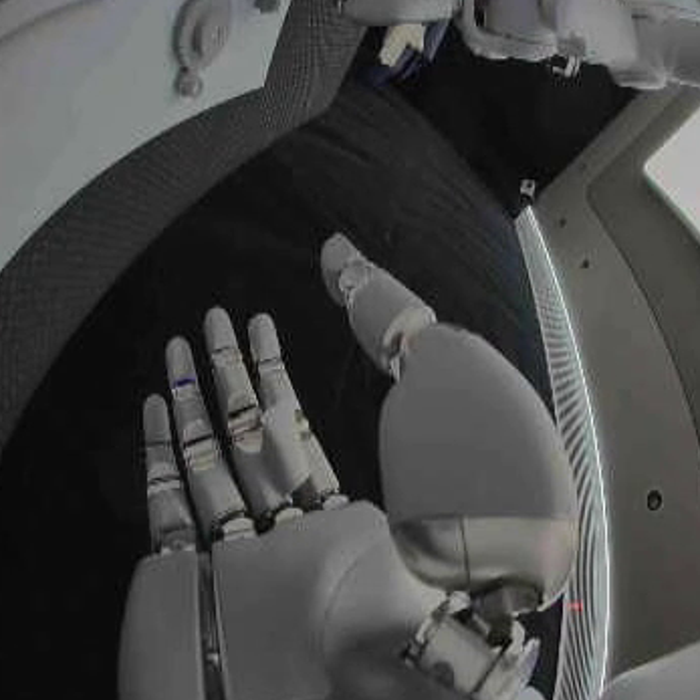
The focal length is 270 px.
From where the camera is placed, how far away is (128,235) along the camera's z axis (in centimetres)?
22.1

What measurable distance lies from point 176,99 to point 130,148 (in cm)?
5.7

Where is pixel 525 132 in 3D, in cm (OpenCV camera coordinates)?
(181.7, -180.6, 210.6)

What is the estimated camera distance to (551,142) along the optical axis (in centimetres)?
208.4

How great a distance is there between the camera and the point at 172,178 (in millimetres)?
249

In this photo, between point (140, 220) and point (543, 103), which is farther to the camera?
point (543, 103)

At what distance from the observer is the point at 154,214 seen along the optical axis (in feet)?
0.826

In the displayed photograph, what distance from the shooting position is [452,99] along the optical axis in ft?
6.839

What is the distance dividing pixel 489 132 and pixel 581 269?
4.716 feet

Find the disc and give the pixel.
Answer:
[200,17]

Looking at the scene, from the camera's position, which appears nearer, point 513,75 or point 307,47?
point 307,47

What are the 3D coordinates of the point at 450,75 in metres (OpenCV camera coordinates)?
(0.957, -2.082, 1.956)

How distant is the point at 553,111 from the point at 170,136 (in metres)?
3.372

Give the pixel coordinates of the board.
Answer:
[37, 150]

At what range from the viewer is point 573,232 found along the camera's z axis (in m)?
1.837

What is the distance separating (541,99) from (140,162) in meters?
3.310

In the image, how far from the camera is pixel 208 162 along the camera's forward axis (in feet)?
1.000

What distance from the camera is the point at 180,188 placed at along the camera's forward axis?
27.5 centimetres
